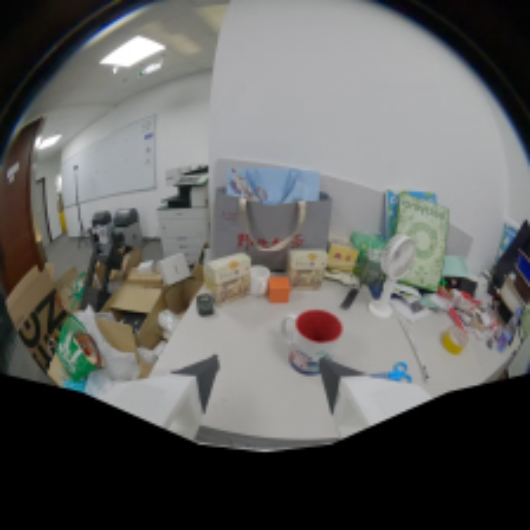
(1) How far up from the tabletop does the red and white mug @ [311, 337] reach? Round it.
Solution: I'd say 9 cm.
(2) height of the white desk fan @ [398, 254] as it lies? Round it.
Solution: Its top is 21 cm up.
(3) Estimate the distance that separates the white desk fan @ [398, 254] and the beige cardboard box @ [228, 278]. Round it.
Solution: Around 40 cm, point to point.
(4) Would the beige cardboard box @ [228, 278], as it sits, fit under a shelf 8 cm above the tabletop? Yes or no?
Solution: No.
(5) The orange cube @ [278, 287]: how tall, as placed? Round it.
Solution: Its top is 5 cm up.
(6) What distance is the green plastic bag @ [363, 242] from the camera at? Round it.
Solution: The green plastic bag @ [363, 242] sits about 60 cm away.
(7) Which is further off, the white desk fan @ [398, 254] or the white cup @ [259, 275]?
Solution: That would be the white cup.
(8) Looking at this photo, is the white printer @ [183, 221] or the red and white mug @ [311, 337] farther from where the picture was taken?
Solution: The white printer, it's more distant.
